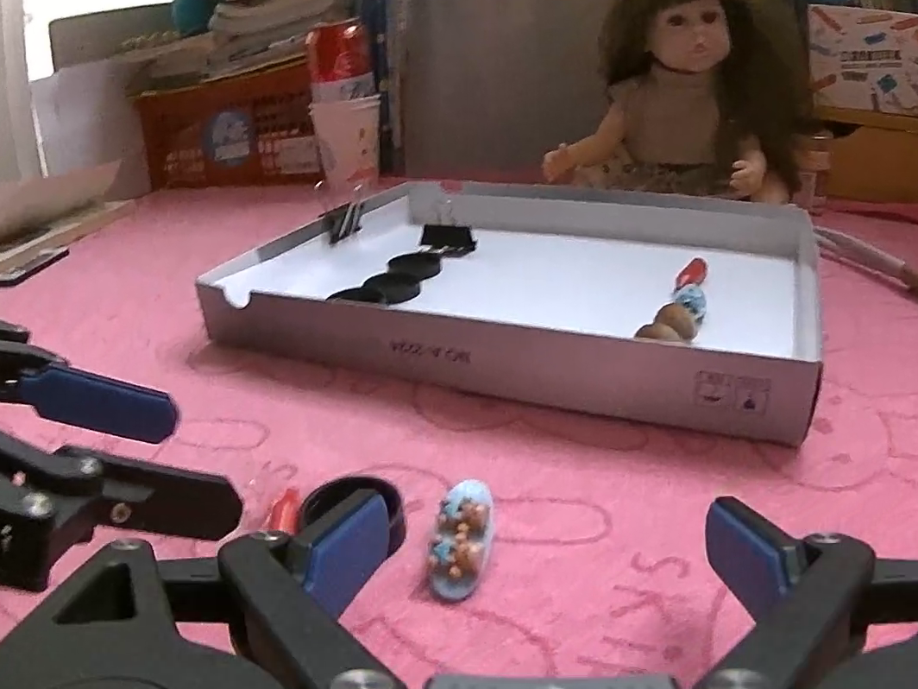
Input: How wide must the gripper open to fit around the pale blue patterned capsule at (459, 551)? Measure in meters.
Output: The physical width of the pale blue patterned capsule at (459, 551) comes out to 0.017 m.
